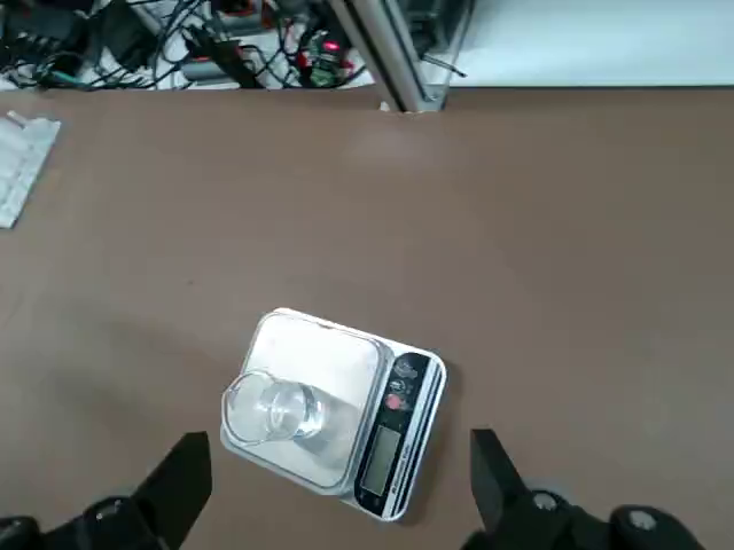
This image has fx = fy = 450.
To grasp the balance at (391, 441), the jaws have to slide right.
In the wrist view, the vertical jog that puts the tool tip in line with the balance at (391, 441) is 115 mm down.
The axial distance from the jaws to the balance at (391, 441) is 218 mm.
